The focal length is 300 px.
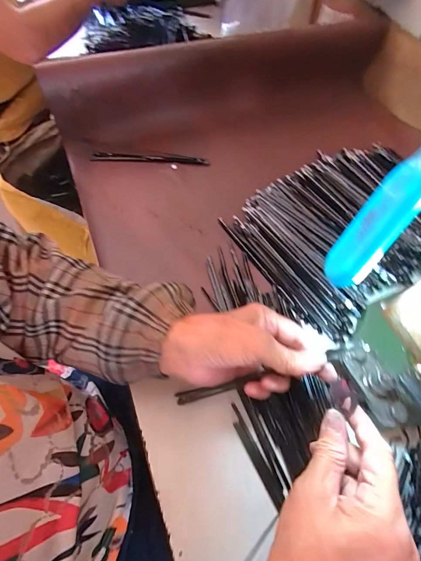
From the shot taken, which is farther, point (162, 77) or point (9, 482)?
point (162, 77)

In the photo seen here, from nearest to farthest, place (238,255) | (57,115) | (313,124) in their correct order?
1. (238,255)
2. (57,115)
3. (313,124)

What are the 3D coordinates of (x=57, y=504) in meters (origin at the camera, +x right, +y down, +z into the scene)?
(-0.129, 0.189, 0.253)

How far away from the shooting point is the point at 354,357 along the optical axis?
12.04 inches

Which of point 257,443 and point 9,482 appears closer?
point 9,482

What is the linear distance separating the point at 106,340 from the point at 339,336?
261 mm

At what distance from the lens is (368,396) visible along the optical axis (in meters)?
0.297

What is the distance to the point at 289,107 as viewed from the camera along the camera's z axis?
1.890 feet

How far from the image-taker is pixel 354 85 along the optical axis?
0.578 m

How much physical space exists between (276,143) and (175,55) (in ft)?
0.846

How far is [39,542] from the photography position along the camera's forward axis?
0.228 metres

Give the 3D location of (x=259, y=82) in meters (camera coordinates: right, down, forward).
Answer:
(0.086, -0.342, 0.520)

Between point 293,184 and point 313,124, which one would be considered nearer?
point 293,184

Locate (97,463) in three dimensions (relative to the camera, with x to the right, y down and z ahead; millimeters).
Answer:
(-117, 188, 309)

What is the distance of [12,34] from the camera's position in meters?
0.562

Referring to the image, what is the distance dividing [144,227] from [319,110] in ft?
1.452

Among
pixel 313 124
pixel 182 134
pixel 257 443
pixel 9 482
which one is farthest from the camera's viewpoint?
pixel 313 124

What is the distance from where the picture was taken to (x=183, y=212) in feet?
1.428

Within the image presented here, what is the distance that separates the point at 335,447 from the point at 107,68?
1.737 feet

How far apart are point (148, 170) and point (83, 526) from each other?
451 millimetres

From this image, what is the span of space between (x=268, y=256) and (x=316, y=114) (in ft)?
1.277

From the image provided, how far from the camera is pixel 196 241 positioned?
415 mm

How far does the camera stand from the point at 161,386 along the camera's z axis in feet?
1.040
